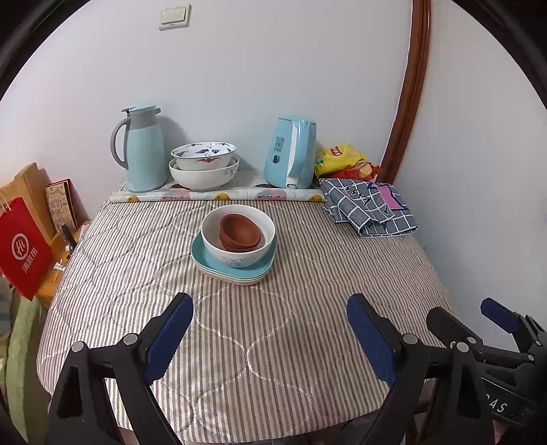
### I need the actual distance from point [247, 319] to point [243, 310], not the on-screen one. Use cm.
The distance is about 1.7 cm.

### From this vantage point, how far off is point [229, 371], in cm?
23.7 cm.

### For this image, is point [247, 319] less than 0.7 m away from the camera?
yes

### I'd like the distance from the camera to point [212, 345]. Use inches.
Maybe 10.3 in.

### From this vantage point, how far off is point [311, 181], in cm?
I'd estimate 60.4 cm.

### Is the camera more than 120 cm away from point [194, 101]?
no

